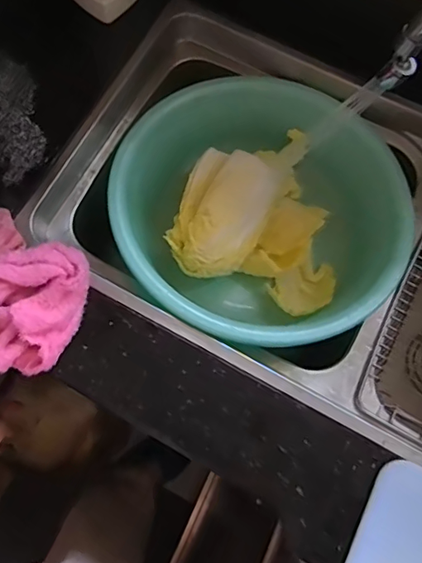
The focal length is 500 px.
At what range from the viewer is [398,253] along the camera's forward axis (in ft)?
2.05

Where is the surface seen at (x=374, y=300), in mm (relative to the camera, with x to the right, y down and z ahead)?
(189, 18, 604)

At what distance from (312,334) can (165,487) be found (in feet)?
2.63

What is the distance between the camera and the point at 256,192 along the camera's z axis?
0.67 m

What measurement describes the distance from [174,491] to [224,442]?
0.76m

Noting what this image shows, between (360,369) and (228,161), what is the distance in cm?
31.4

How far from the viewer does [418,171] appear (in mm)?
711

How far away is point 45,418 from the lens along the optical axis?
1055mm

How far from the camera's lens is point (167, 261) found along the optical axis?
673 mm

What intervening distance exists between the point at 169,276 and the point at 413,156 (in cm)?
38.1

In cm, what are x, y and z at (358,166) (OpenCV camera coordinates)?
(20.5, -16.5, 70.8)

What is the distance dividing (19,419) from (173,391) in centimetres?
59.6

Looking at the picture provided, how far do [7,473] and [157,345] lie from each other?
2.893 ft

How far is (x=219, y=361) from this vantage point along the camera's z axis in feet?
1.88

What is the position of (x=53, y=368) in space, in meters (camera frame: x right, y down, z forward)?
(-0.173, 0.092, 0.549)

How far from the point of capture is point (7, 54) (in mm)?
630

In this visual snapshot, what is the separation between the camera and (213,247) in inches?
25.27

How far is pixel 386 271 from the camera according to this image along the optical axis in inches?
24.59
